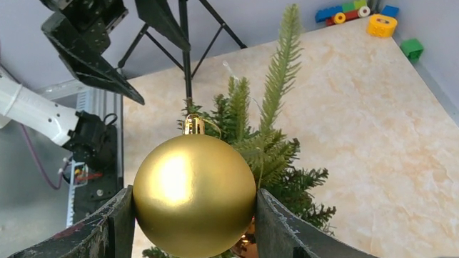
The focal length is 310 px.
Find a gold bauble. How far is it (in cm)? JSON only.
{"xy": [195, 181], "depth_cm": 12.4}
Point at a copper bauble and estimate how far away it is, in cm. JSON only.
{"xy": [243, 249], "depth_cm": 22.6}
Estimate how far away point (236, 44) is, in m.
0.86
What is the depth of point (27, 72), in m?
0.86
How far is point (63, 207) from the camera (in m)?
0.70
